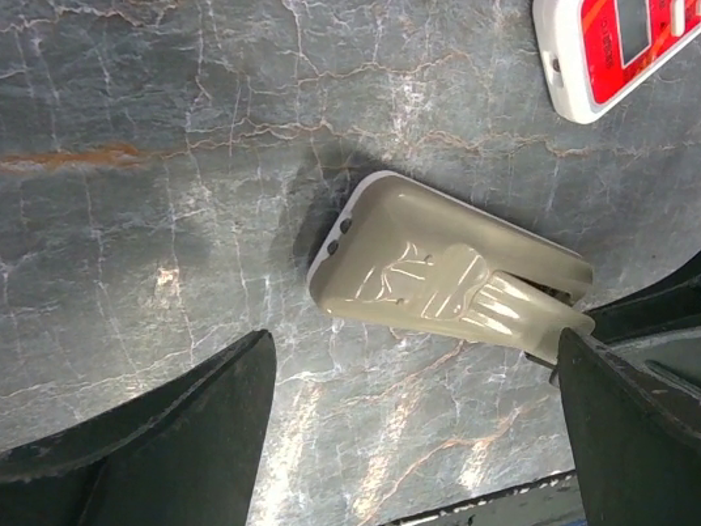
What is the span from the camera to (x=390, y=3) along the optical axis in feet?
0.520

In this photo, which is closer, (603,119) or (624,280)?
(603,119)

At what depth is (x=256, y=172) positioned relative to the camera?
16.3 centimetres

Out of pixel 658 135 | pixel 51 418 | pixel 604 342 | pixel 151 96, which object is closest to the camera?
pixel 151 96

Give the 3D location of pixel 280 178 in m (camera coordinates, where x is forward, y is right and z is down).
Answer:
(0.168, -0.020, -0.024)

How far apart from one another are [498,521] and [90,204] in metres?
0.318

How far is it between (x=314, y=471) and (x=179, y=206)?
13.3cm

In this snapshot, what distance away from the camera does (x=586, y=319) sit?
0.216m

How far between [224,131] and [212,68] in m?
0.016

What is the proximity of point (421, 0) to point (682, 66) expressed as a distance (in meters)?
0.144

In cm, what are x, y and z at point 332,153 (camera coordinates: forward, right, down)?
(17.2, -0.5, -3.3)

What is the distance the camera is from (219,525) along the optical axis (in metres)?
0.111

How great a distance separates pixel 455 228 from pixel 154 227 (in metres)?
0.088

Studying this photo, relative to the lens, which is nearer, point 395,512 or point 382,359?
point 382,359

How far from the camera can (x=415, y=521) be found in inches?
11.82

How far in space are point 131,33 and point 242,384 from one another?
82 millimetres

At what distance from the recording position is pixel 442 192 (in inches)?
7.38

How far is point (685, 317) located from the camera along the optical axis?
0.215 m

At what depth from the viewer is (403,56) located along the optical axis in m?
0.168

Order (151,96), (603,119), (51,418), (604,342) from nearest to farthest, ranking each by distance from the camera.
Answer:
(151,96), (51,418), (604,342), (603,119)

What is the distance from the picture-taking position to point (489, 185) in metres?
0.210

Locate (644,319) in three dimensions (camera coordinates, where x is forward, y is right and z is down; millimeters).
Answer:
(216, 119, 23)

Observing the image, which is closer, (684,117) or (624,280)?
(684,117)
